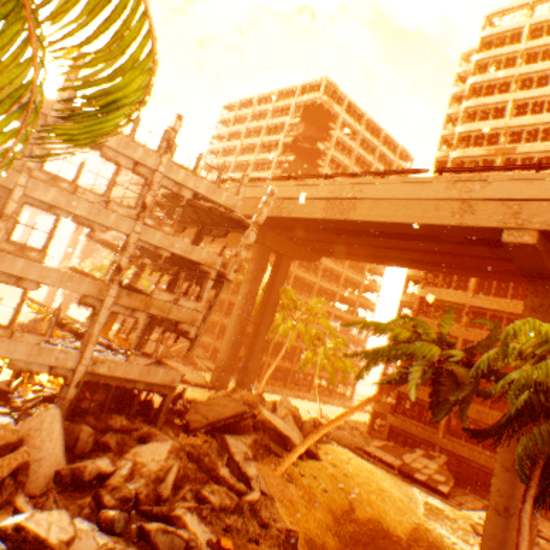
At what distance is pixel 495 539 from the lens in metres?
23.4

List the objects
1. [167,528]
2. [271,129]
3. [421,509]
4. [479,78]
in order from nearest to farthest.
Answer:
1. [167,528]
2. [421,509]
3. [479,78]
4. [271,129]

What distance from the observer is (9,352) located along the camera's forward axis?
17.9 meters

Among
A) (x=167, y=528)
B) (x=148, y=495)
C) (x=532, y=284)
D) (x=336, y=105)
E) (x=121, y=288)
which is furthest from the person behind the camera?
(x=336, y=105)

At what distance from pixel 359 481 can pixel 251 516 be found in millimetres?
12738

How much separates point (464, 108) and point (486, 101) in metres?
2.39

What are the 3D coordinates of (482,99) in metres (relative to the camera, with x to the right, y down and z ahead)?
(21.72, -18.48, 45.26)

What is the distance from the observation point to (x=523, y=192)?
73.4 feet

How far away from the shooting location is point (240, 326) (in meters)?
41.7

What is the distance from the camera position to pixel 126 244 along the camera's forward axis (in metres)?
20.3

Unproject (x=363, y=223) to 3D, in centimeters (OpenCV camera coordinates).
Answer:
(593, -365, 3012)

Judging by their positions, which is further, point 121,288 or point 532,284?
point 532,284

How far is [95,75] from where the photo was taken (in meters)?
3.49

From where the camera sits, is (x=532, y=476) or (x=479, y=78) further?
(x=479, y=78)

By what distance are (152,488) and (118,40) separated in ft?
54.9

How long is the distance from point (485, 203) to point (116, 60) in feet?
78.5

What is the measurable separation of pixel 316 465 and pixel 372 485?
4.21 metres

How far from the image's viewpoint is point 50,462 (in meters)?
17.0

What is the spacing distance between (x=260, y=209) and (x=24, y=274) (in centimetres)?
1236

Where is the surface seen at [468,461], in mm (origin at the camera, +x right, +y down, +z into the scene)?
(15298, 14331, 38123)

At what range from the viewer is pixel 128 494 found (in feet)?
53.5

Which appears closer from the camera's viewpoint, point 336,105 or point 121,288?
point 121,288

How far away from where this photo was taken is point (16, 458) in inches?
612
